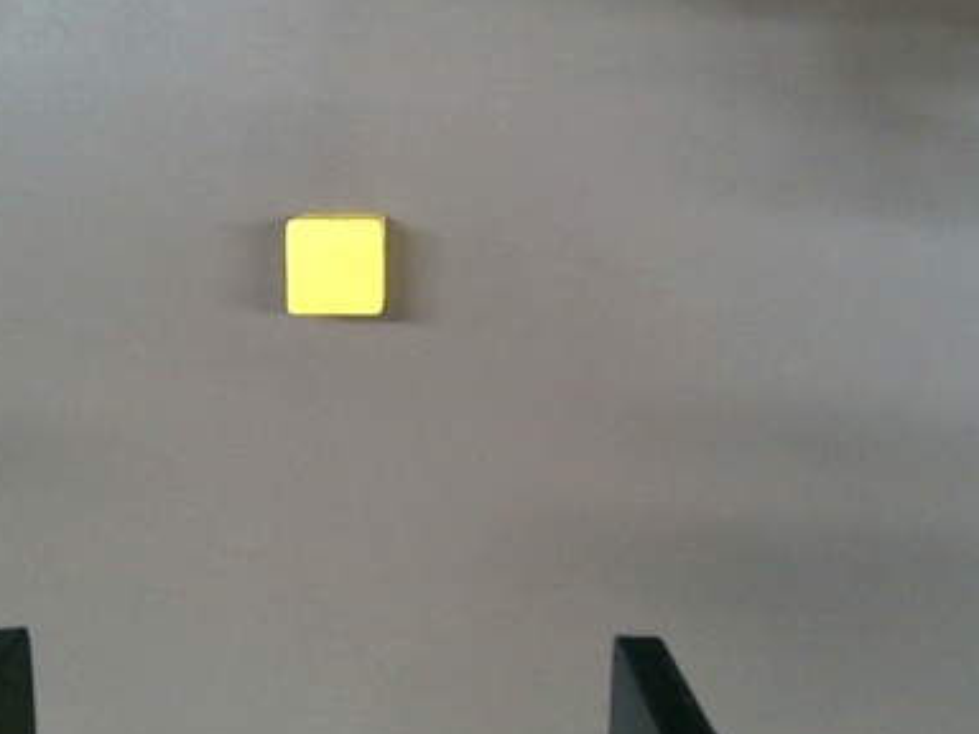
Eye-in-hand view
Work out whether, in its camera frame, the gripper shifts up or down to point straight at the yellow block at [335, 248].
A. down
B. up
B.
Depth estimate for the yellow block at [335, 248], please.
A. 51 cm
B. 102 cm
A.
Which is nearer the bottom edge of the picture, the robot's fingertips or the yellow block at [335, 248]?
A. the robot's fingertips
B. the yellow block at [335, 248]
A.
